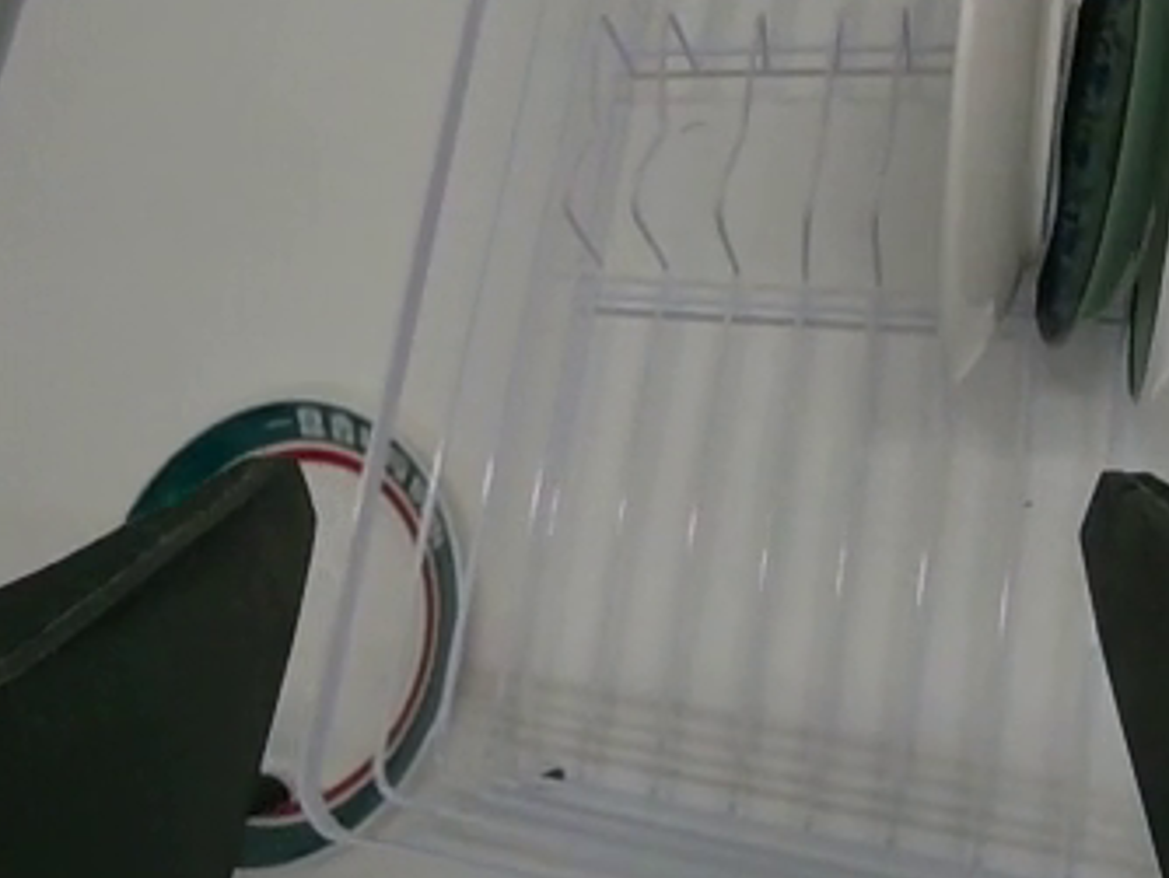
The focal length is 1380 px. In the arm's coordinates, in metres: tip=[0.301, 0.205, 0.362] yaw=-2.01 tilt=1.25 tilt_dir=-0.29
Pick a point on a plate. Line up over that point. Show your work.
Plate: pixel (992, 176)
Spot straight below the gripper: (1131, 714)
Gap right in the image ≈ -0.003 m
Gap up in the image ≈ 0.132 m
Image right, in the arm's axes = (cos(yaw), sin(yaw)) = (cos(-2.01), sin(-2.01)) = (-0.425, -0.905)
Image up, in the arm's axes = (-sin(yaw), cos(yaw)) = (0.905, -0.425)
Move = gap right * image right + gap up * image up = -0.003 * (-0.425, -0.905) + 0.132 * (0.905, -0.425) = (0.121, -0.053) m
Goal = tip + move = (0.301, 0.205) + (0.121, -0.053) = (0.422, 0.152) m
Distance to move = sqrt(0.121^2 + (-0.053)^2) = 0.132 m
Already lined up (within 0.02 m)? 0.132 >= 0.02, so no
